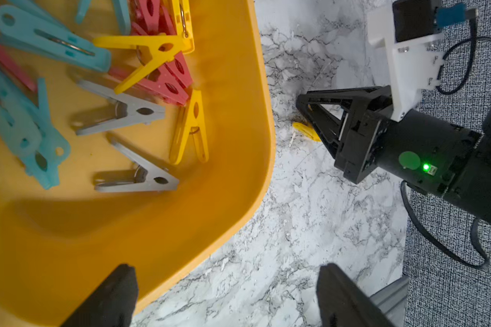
Would a 0.035 meters advance of the TCP along its approach vector fall short of the teal clothespin near (19, 30)? Yes or no?
yes

How much does the wrist need to advance for the fingertips to be even with the storage box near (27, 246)?
0.032 meters

Move the jaws to point at the teal clothespin near (19, 30): how far each way?
0.094 meters left, then 0.072 meters up

Give the horizontal offset in the image from the fingertips to the storage box.
0.100 meters left

